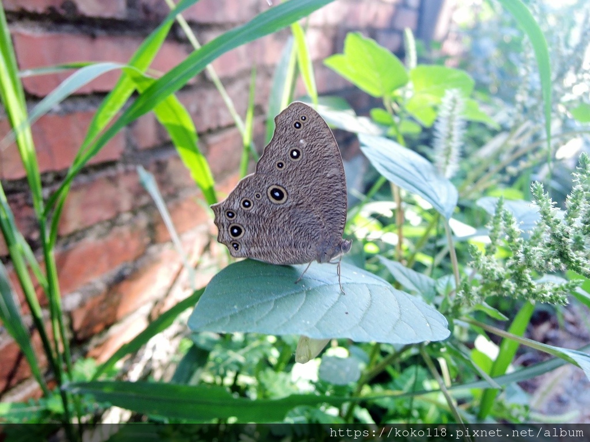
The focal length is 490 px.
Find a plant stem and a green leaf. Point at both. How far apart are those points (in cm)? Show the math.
Plant stem: pixel (442, 387), depth ~ 13.7 cm
Green leaf: pixel (193, 402), depth ~ 13.7 cm
Difference in the image plane ~ 6.9 cm
Depth difference = 13.7 - 13.7 = 0.0 cm
Total distance = sqrt(difference in the image plane**2 + depth difference**2) = sqrt(6.9**2 + 0.0**2) = 6.9 cm
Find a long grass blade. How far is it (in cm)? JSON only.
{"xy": [166, 217], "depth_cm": 18.0}
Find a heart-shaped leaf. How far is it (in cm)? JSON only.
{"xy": [314, 305], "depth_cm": 10.2}
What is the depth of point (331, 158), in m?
0.127
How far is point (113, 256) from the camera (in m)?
0.203
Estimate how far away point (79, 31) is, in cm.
17.3
